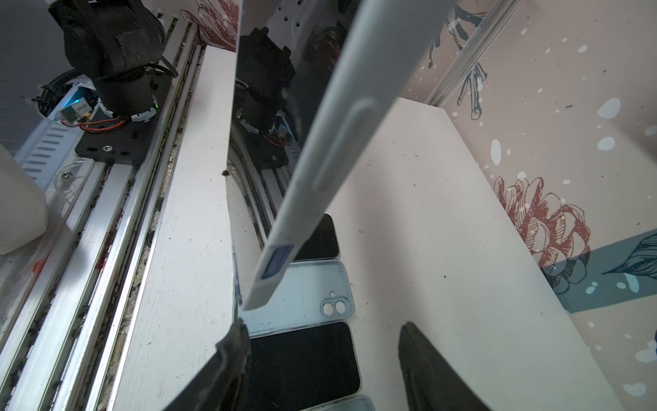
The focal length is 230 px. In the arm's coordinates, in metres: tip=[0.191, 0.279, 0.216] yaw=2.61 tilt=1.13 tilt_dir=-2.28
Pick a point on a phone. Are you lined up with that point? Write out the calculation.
Phone: pixel (304, 365)
Where the gripper would land if lowered vertically: (261, 364)
Offset right in the picture ≈ 0.047 m
Offset up in the picture ≈ 0.000 m
Picture right, in the arm's axes = (cos(yaw), sin(yaw)) = (cos(2.61), sin(2.61)) = (-0.862, 0.507)
Picture up, in the arm's axes = (-sin(yaw), cos(yaw)) = (-0.507, -0.862)
Move = offset right · picture right + offset up · picture up = 0.047 · (-0.862, 0.507) + 0.000 · (-0.507, -0.862) = (-0.041, 0.024) m
Goal = tip + move = (0.191, 0.279) + (-0.041, 0.024) = (0.150, 0.303) m
Length of the move = √((-0.041)² + 0.024²) = 0.048 m
Lined up (within 0.02 m)? 0.048 ≥ 0.02, so no
